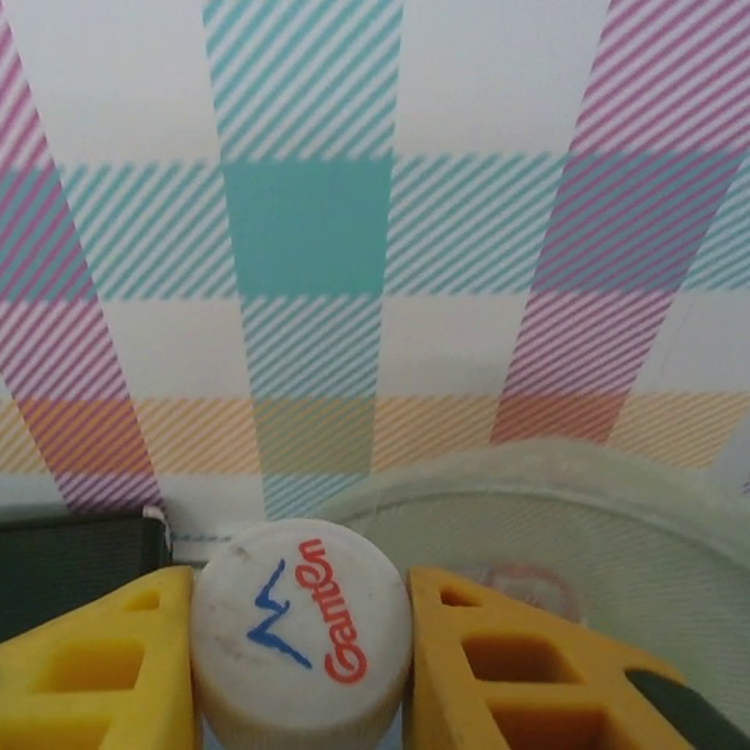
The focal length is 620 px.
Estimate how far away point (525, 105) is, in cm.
29.0
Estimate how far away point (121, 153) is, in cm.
31.2
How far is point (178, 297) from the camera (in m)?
0.375
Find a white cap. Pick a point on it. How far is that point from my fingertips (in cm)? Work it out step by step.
Where the fingertips would meet: at (302, 608), depth ≈ 9.3 cm
White cap: at (302, 610), depth ≈ 7.9 cm
Forward = object depth - fingertip depth = 7.9 - 9.3 = -1.4 cm
Right of the fingertips ≈ 0.0 cm
Down from the fingertips ≈ -0.5 cm
Distance = sqrt(forward^2 + right^2 + down^2) = sqrt((-1.4)^2 + 0.0^2 + (-0.5)^2) = 1.5 cm
